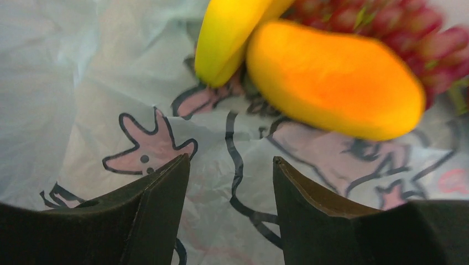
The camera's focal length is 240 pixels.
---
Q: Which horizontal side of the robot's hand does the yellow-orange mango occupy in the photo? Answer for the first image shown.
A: Right.
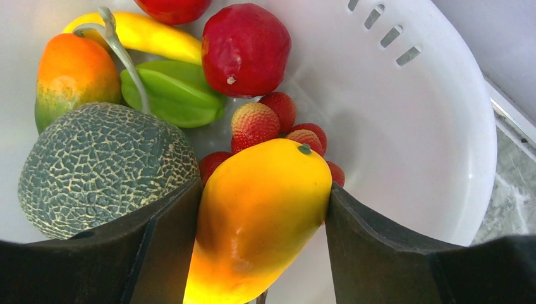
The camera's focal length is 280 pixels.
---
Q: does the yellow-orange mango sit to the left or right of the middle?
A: Left.
